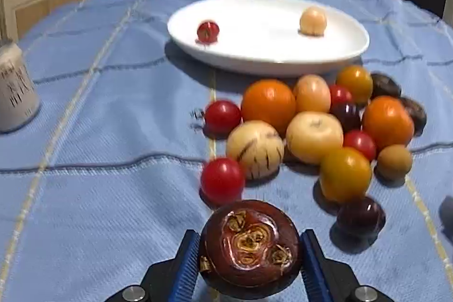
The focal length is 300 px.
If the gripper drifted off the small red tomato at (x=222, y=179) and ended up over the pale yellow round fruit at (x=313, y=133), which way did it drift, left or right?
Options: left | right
right
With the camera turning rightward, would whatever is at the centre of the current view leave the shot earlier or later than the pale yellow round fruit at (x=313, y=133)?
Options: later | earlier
earlier
